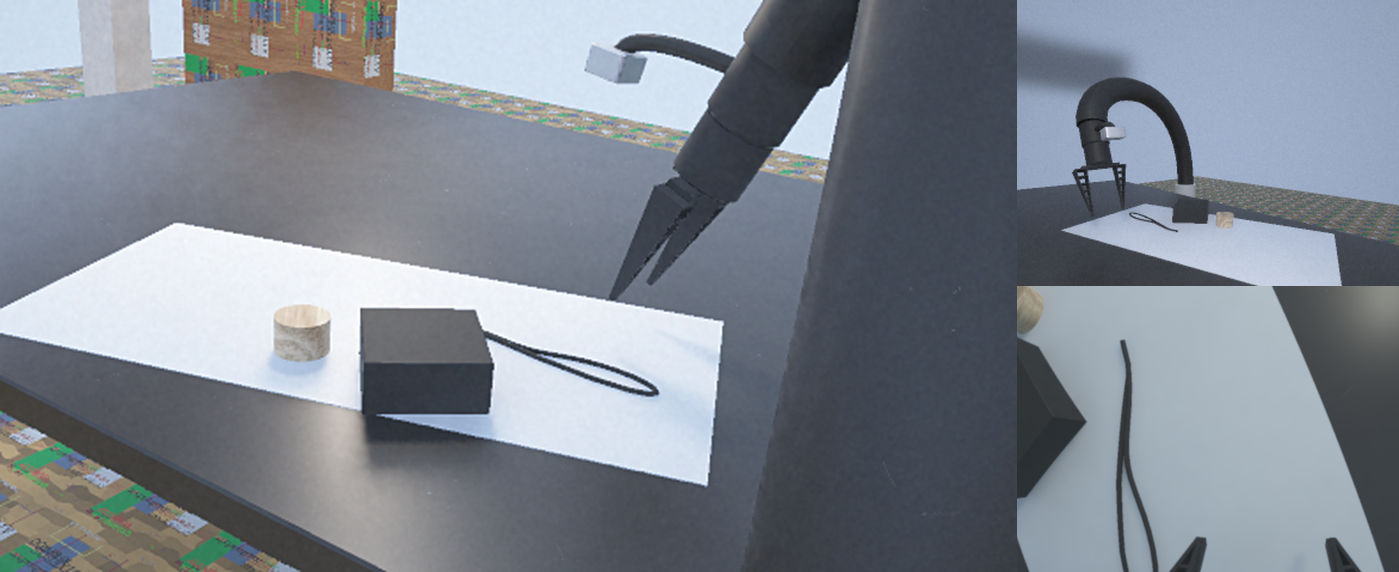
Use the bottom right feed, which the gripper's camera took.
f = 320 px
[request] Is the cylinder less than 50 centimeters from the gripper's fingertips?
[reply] Yes.
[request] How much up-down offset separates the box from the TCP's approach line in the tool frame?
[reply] 5.2 centimeters up.
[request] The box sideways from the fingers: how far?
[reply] 16.7 centimeters left.
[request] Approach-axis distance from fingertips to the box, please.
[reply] 3.1 centimeters.
